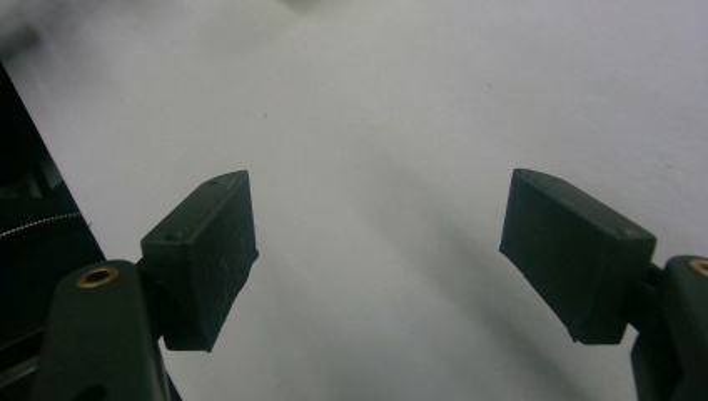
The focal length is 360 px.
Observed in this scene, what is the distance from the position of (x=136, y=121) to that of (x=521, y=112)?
0.719ft

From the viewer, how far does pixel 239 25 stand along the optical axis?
0.748 ft

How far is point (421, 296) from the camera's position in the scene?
135 millimetres

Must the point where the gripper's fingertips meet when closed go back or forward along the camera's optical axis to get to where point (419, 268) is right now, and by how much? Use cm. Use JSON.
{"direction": "forward", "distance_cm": 2.7}

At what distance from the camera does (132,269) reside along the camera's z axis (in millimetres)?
69

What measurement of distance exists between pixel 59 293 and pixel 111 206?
16.6 centimetres

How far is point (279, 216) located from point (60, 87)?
0.228 metres

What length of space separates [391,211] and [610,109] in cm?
9.3

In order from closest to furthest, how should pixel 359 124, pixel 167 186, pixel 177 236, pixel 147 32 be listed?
pixel 177 236
pixel 359 124
pixel 167 186
pixel 147 32

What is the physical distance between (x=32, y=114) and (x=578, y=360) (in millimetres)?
360

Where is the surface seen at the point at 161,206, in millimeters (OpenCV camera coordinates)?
(-102, 3, 192)

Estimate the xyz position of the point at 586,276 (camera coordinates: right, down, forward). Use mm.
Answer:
(47, 15, 72)

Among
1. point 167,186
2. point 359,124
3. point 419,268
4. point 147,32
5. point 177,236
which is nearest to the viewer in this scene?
point 177,236

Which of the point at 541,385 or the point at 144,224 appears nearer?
the point at 541,385

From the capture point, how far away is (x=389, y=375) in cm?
12.8

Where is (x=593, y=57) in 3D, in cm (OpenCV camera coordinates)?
(10.0, -5.9, 14.9)

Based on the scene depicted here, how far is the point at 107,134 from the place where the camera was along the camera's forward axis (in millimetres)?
229

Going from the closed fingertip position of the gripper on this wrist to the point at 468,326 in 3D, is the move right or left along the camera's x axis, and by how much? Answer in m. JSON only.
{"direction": "right", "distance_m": 0.031}

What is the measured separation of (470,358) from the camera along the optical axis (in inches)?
4.82

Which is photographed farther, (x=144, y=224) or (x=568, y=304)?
(x=144, y=224)

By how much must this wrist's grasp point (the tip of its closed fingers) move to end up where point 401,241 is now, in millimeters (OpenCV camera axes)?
(10, 10, 33)

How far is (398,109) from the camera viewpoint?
169 mm

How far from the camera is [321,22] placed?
0.207 m

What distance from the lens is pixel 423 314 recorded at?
0.132 m

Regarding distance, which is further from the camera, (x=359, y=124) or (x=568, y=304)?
(x=359, y=124)

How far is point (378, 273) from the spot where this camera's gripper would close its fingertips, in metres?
0.038

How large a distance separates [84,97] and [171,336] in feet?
0.835
